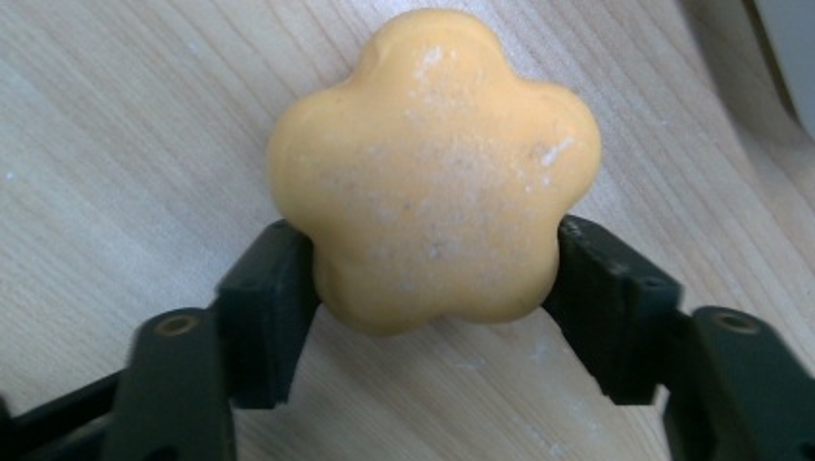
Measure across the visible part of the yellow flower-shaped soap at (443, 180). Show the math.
True span: about 5.7 cm
Opposite edges: (318, 290), (553, 85)
Span in pixels = sqrt((553 - 318)^2 + (290 - 85)^2) = 312 px
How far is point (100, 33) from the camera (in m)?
0.09
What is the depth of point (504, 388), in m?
0.13
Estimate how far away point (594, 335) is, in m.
0.08
